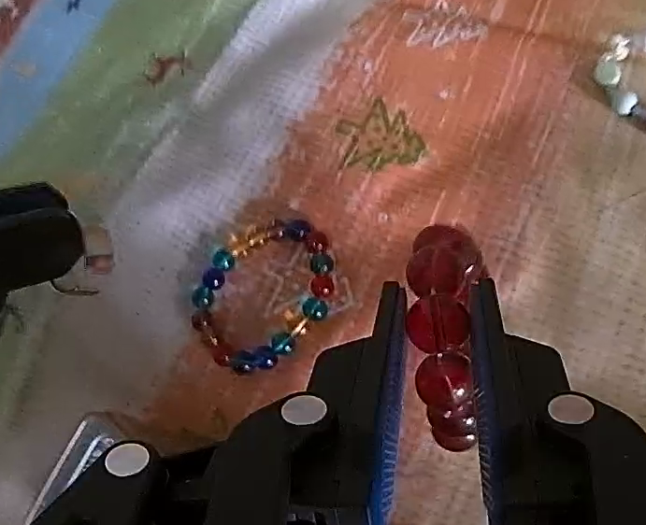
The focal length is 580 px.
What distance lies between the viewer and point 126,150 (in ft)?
0.938

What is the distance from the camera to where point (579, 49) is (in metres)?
0.222

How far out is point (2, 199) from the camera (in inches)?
4.66

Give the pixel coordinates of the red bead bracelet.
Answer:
(443, 339)

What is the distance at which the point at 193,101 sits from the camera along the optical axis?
0.932 feet

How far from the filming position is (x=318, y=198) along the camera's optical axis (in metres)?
0.243

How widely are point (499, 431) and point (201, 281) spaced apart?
0.608 ft

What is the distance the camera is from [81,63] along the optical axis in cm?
33.3

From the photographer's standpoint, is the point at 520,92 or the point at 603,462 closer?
the point at 603,462

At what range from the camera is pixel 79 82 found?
32.6 centimetres

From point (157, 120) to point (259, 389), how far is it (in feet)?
0.492

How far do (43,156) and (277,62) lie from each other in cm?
15.4

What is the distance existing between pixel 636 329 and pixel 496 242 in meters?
0.062

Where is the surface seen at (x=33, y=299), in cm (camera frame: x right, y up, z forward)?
(-14.9, -2.4, 26.8)

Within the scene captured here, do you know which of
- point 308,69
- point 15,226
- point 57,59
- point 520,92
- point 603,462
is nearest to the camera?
point 603,462

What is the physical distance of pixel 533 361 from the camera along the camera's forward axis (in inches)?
3.67

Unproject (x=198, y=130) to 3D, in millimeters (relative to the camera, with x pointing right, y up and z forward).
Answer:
(-63, 63, 276)

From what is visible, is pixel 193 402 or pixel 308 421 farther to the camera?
pixel 193 402
